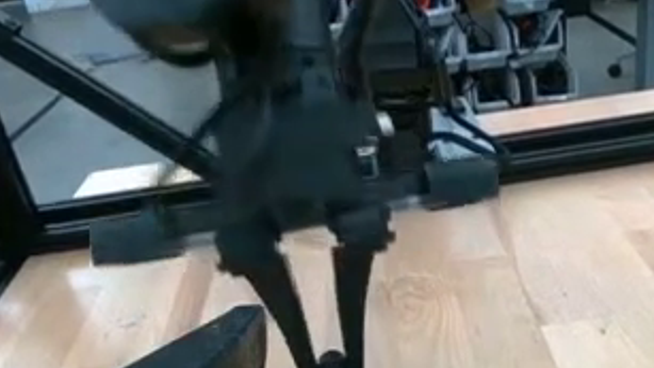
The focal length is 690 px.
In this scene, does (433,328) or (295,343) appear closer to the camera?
(295,343)

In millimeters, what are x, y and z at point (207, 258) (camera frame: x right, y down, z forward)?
(-99, 64, 593)

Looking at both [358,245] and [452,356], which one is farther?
[452,356]

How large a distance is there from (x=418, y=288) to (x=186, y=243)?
234mm

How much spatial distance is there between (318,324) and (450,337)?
96 millimetres

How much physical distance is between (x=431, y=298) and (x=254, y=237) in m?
0.22

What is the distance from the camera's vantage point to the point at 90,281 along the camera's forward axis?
591mm

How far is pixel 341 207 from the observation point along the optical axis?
0.30 m

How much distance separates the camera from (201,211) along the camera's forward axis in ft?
1.02

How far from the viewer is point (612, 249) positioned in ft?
1.62

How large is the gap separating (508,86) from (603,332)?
195.6cm

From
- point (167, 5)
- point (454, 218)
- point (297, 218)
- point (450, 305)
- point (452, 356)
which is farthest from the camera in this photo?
point (454, 218)

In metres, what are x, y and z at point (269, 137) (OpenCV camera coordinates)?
(-0.021, -0.017, 0.262)

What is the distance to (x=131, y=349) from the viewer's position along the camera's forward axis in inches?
19.44

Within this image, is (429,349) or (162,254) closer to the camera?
(162,254)

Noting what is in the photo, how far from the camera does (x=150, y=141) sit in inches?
23.84

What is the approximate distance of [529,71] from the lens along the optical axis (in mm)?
2258

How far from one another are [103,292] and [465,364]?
12.21 inches

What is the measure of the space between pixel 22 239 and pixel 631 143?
56.5cm

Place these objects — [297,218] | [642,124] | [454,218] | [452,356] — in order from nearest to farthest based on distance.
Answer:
[297,218], [452,356], [454,218], [642,124]

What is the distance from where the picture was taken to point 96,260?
0.30 m

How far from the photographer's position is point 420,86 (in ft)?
1.96

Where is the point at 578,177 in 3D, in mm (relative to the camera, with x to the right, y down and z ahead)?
(230, -6, 606)
